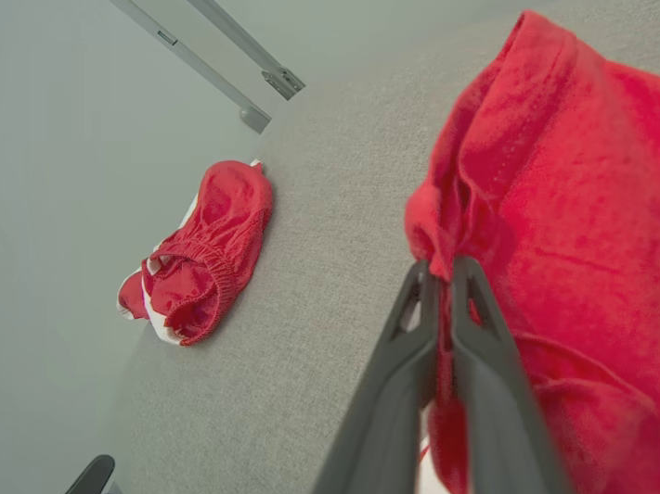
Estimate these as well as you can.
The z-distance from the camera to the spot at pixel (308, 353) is 322 millimetres.
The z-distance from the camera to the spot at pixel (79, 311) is 967 millimetres.
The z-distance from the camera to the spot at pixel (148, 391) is 464 millimetres.
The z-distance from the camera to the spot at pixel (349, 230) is 360 millimetres.
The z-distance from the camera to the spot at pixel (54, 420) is 930 millimetres.
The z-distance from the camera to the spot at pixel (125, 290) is 565 millimetres.
